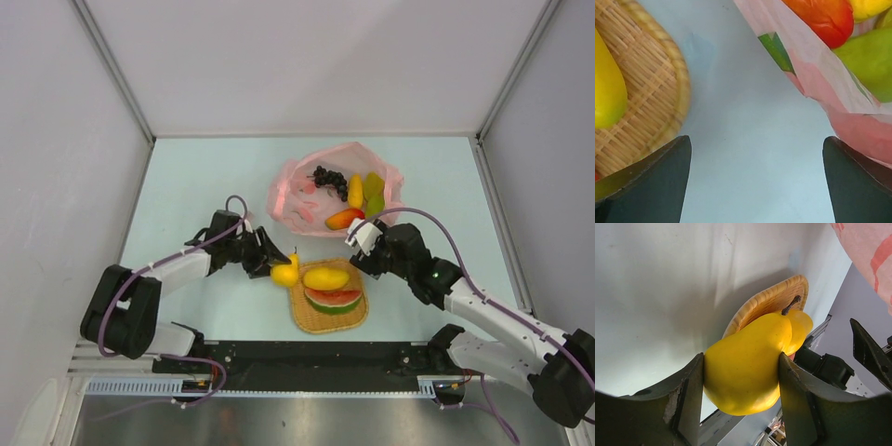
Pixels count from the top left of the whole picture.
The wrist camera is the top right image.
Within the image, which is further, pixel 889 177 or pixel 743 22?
pixel 743 22

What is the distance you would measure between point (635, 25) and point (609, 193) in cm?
17.0

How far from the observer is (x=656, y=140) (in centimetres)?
22.7

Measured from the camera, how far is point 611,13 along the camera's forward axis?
21.8 cm

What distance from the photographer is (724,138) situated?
0.27m

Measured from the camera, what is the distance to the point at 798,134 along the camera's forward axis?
0.29 m

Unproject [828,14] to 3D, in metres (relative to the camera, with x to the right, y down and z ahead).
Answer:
(0.071, -0.082, 0.250)

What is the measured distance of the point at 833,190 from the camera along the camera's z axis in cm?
13.1

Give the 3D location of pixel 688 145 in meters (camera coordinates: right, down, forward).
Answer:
(-0.027, 0.016, 0.150)

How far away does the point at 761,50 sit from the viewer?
0.28m

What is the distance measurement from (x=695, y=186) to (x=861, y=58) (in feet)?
0.61

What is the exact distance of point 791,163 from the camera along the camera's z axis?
290 mm

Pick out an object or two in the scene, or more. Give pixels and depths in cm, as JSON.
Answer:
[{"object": "green fruit", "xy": [886, 61], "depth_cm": 25.9}, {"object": "tray", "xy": [639, 87], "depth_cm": 22.3}]

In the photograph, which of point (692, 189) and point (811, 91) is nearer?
point (811, 91)

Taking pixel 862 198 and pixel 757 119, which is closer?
pixel 862 198

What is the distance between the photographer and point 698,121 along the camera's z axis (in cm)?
25.9

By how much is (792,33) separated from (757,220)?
20.2cm

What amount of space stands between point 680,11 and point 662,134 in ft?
0.34
